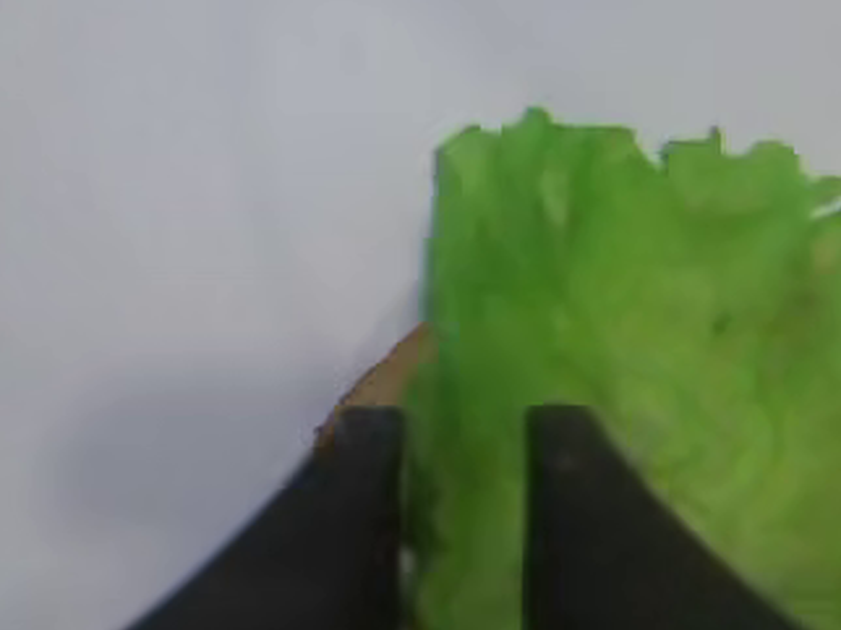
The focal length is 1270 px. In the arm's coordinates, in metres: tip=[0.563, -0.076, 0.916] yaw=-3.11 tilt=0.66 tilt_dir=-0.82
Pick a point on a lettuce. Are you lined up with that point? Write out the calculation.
Lettuce: at (774, 411)
Where the gripper would land if lowered straight down: (693, 458)
Error right in the picture ≈ 0.018 m
Error up in the picture ≈ 0.007 m
Picture right, in the arm's axes = (cos(yaw), sin(yaw)) = (cos(-3.11), sin(-3.11)) = (-1.000, -0.032)
Picture up, in the arm's axes = (-sin(yaw), cos(yaw)) = (0.032, -1.000)
Move = error right × picture right + error up × picture up = 0.018 × (-1.000, -0.032) + 0.007 × (0.032, -1.000) = (-0.018, -0.008) m
Goal = tip + move = (0.563, -0.076) + (-0.018, -0.008) = (0.545, -0.084) m
Distance to move = √((-0.018)² + (-0.008)²) = 0.01970 m
Lined up (within 0.02 m)? 0.01970 < 0.02, so yes
